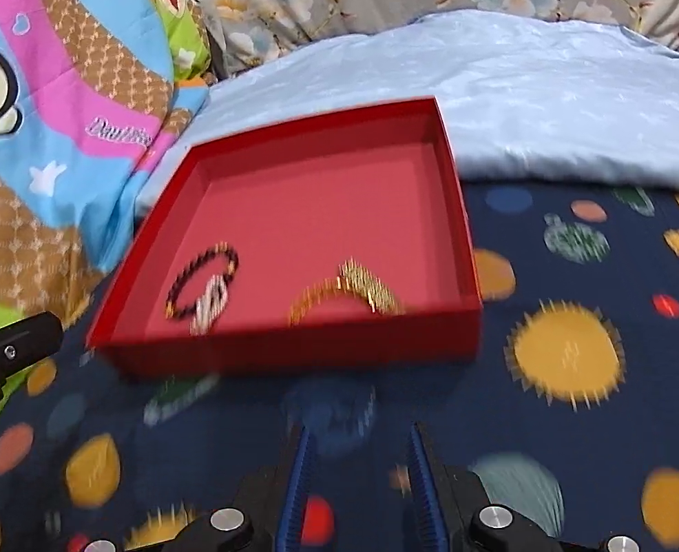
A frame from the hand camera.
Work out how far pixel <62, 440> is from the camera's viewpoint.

about 23.9 centimetres

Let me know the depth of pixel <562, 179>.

about 35.4 centimetres

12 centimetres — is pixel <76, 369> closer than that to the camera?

no

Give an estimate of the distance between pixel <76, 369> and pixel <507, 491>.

about 32.7 centimetres

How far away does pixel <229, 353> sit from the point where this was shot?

about 23.4 centimetres

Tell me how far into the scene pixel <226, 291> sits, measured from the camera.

about 30.8 centimetres

